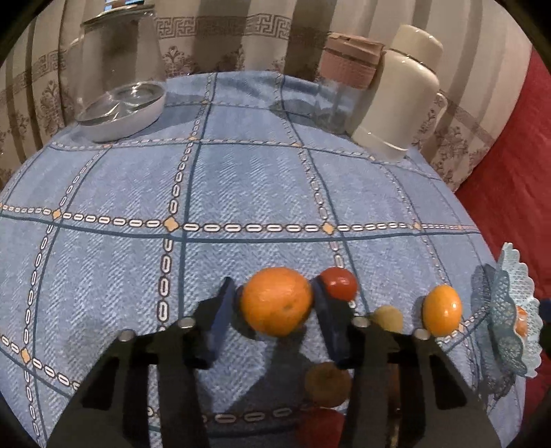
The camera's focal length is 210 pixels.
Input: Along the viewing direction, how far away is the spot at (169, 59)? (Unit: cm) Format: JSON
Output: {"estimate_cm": 29.1}
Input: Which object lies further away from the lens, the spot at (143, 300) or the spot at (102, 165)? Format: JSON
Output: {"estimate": "spot at (102, 165)"}
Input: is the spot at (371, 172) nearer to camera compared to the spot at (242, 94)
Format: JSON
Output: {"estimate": true}
